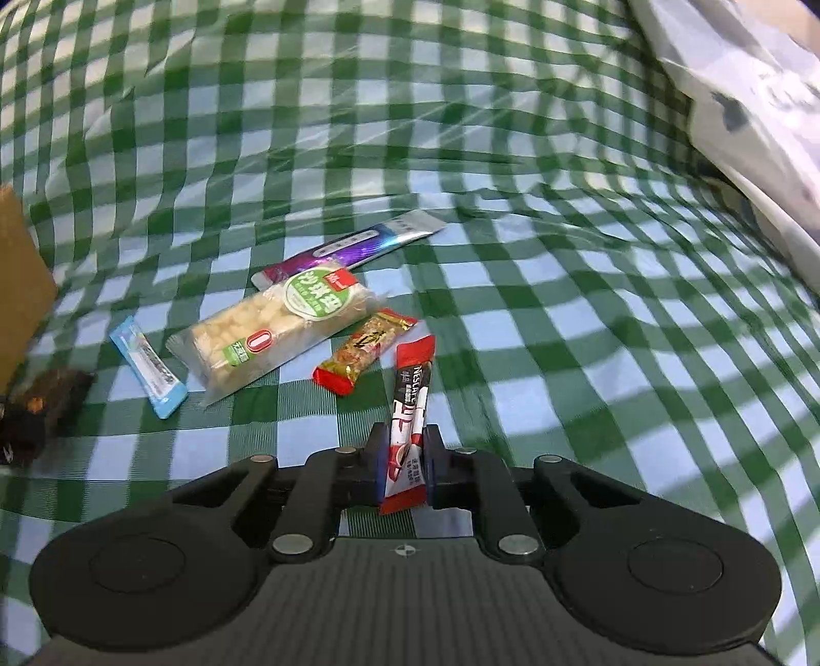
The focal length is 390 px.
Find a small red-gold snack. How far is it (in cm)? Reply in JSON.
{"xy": [340, 373], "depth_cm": 20.4}
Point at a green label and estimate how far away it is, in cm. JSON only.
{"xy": [308, 294], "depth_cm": 22.4}
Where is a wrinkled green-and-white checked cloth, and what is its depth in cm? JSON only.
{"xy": [602, 297], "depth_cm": 25.4}
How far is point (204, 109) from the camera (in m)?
0.309
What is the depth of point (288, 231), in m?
0.317
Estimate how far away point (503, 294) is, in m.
0.261
